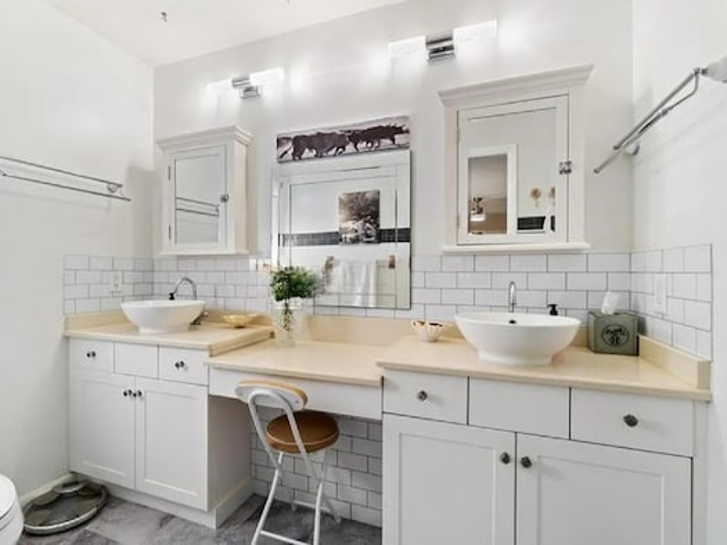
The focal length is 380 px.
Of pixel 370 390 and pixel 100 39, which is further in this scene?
pixel 100 39

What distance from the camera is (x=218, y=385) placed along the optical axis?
1.64 m

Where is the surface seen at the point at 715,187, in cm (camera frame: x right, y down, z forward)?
(95, -23, 111)

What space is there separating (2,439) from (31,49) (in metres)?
1.95

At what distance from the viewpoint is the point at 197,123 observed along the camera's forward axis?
2392 mm

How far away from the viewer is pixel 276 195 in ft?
7.11

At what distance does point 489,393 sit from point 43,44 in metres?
2.70

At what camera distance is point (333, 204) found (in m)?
2.05

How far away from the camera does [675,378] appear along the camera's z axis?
4.09ft

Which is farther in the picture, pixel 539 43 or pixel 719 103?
pixel 539 43

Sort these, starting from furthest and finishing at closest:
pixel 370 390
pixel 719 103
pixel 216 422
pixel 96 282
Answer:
pixel 96 282 → pixel 216 422 → pixel 370 390 → pixel 719 103

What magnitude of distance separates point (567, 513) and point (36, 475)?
238cm

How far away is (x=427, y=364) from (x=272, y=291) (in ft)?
3.30

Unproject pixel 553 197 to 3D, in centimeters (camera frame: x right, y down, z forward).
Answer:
(82, -33, 171)

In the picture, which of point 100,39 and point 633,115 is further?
point 100,39

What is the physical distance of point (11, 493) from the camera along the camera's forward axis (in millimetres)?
1184

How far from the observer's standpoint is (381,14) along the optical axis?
200 centimetres

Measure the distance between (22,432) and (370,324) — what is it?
182cm

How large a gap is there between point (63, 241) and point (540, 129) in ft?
8.10

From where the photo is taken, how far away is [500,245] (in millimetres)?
1757

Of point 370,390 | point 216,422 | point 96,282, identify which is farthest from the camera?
point 96,282

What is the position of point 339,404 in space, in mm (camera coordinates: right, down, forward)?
(-96, 514, 1468)

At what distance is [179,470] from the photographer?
1721 mm
